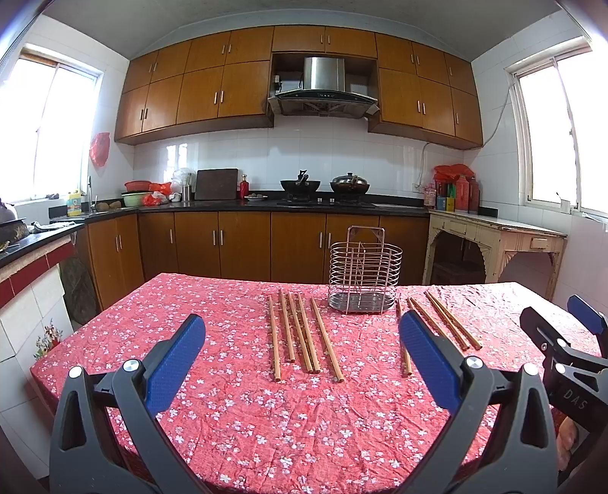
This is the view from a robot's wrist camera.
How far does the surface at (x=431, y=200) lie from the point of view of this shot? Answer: 200.8 centimetres
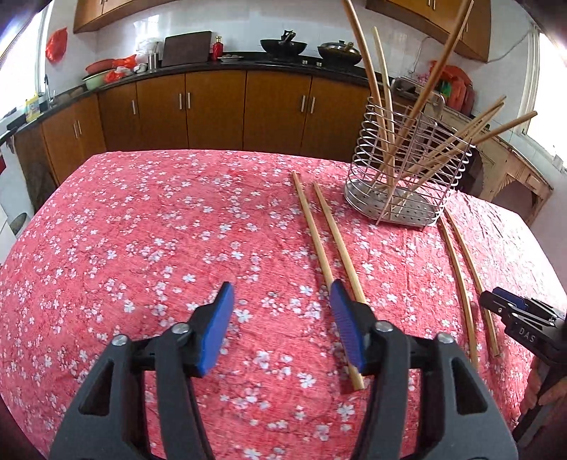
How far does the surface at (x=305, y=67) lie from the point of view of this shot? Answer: 104.1 centimetres
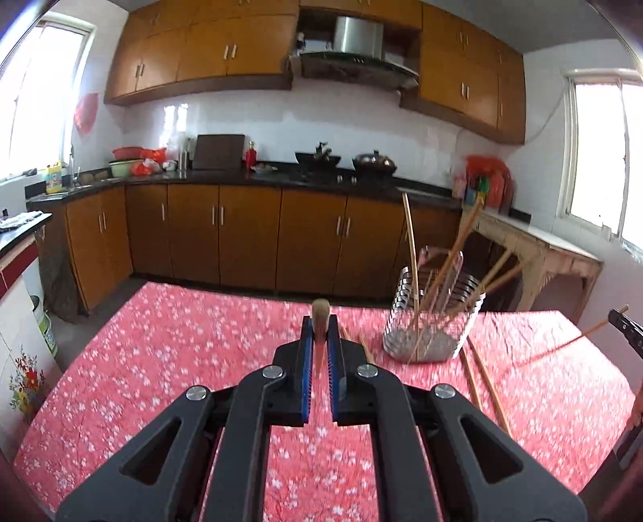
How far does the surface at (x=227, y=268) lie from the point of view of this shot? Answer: 154.9 centimetres
